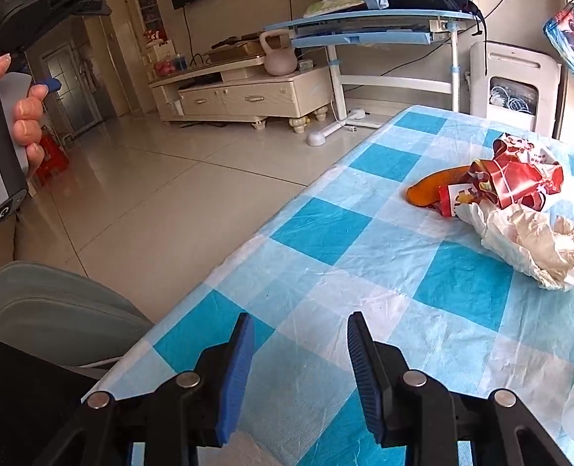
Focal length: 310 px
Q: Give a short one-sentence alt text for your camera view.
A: A robot gripper faces a blue-and-white checked table with a few crumpled items on it, in a tiled room.
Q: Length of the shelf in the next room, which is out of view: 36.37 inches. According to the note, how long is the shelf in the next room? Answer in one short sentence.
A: The shelf in the next room is 36.37 inches long.
Q: Distance to the grey-blue chair at column 48, row 306 exceeds distance to the crumpled white tissue at column 535, row 241 by how much? Tell me briefly.
A: Close to 227 millimeters.
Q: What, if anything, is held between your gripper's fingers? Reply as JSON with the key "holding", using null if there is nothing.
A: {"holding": null}
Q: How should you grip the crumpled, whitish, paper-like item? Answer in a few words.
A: Gently, with a light pinch.
